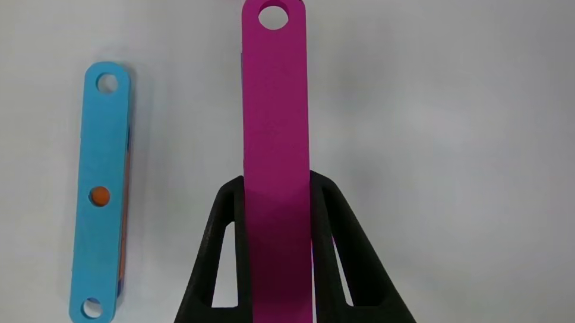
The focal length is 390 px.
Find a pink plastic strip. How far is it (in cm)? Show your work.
Pixel: (275, 107)
Edges: (244, 181), (309, 180)
Size in pixels = √((309 - 244)² + (181 - 180)²) = 65 px
True size ≈ 2.0 cm
Depth = focal length × true size / size in pixels = 390 × 2.0 / 65 = 12.0 cm
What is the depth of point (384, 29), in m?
0.188
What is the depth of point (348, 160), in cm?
18.8
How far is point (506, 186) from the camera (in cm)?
19.2
